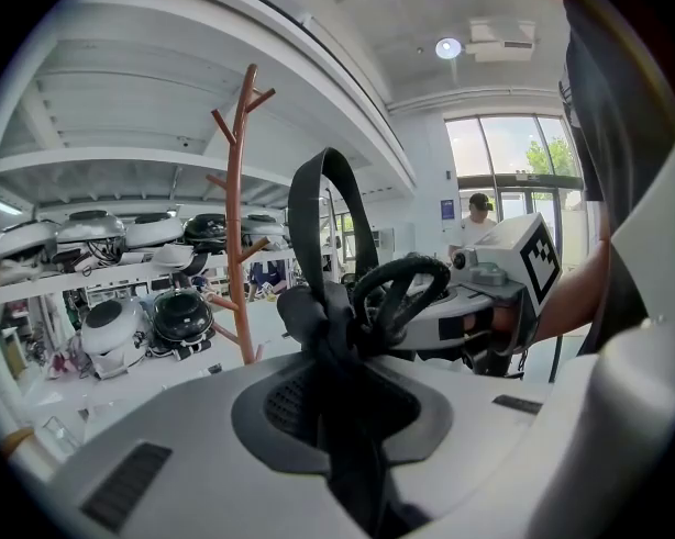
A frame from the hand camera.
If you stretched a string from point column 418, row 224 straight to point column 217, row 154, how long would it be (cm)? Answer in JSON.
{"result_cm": 414}
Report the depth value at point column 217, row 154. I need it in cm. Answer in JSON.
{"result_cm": 167}
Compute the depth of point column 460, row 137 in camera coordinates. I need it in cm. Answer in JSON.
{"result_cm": 281}
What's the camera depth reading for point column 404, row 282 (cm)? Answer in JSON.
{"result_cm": 8}
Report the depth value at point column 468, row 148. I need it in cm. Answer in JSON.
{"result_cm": 279}
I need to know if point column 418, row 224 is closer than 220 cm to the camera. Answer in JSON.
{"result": false}
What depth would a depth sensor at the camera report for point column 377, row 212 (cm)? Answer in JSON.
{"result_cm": 409}
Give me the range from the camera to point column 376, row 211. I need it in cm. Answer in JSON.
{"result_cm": 409}
